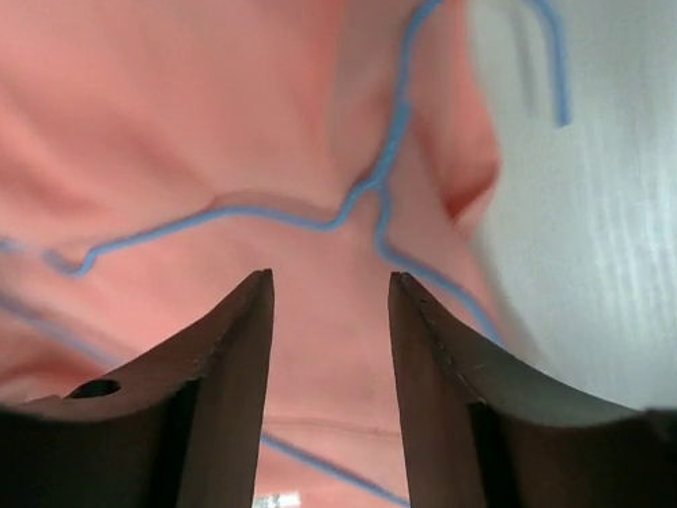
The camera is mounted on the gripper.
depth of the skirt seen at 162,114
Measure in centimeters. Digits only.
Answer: 21.9
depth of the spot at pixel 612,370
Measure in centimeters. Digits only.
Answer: 23.5
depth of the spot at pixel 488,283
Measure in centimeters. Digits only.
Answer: 23.8
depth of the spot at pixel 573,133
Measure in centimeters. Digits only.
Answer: 21.9
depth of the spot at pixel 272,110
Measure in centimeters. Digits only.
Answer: 22.2
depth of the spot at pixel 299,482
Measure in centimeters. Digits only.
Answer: 28.5
